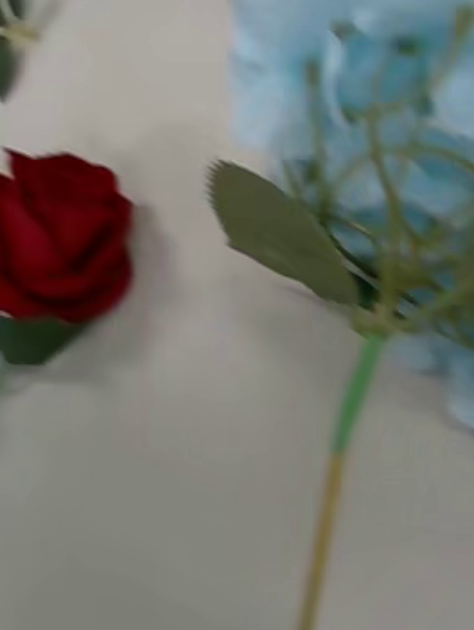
If I'm looking through this camera, how far away is pixel (219, 381)?
1) 4cm 2) 31cm 3) 7cm 4) 15cm
=> 2
What depth would a depth sensor at the camera report for pixel (200, 580)?
1) 17cm 2) 29cm 3) 10cm 4) 6cm
=> 2
How far from the camera would you say pixel (196, 460) is?
1) 77cm 2) 31cm 3) 49cm
=> 2
Could you estimate how far pixel (401, 629) is from the camera?
1) 23cm 2) 14cm
=> 1
From the camera, how far is pixel (164, 131)?
1) 21cm 2) 38cm 3) 69cm 4) 127cm
=> 2
Which one is deeper in the image, pixel (395, 367) or pixel (187, 490)?
1) pixel (395, 367) 2) pixel (187, 490)
=> 2
